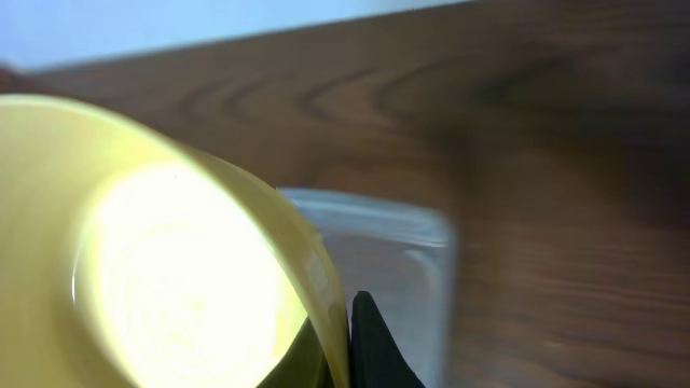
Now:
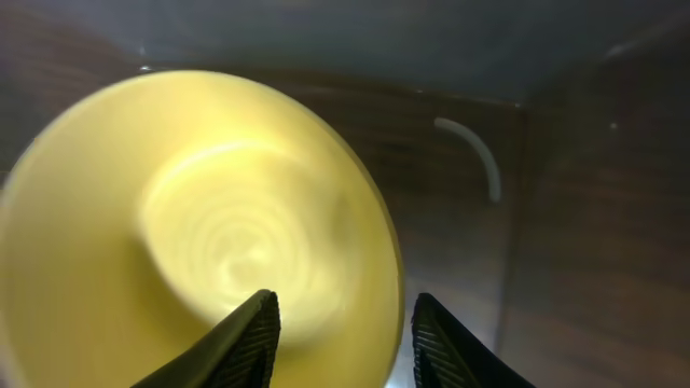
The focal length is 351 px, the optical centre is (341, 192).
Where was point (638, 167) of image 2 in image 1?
[491, 264]
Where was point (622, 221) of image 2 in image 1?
[487, 290]
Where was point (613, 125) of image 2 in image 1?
[477, 245]
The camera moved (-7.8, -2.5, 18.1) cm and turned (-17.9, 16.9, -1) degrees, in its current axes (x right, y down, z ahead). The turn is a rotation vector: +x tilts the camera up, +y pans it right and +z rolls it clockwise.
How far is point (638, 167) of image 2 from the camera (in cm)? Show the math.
Same point in image 1: (491, 264)
Lens distortion: small
With the camera's turn undone = (491, 264) rotated by (17.9, -16.9, 1) degrees = (377, 153)
Disparity in x = 377 − 638 = -261 px
Pixels from centre = 377 − 341 = 36 px
Depth = (focal length × move right − pixels from centre × move ahead) / disparity = (351 × (-7.8) − 36 × 18.1) / (-261) = (-2737.8 − 651.6) / (-261) = -3389.4 / (-261) = 13.0 cm
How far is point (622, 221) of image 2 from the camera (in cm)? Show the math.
Same point in image 1: (487, 290)
Lens distortion: small
With the camera's turn undone = (487, 290) rotated by (17.9, -16.9, 1) degrees = (372, 176)
Disparity in x = 372 − 622 = -250 px
Pixels from centre = 372 − 341 = 31 px
Depth = (focal length × move right − pixels from centre × move ahead) / disparity = (351 × (-7.8) − 31 × 18.1) / (-250) = (-2737.8 − 561.1) / (-250) = -3298.9 / (-250) = 13.2 cm
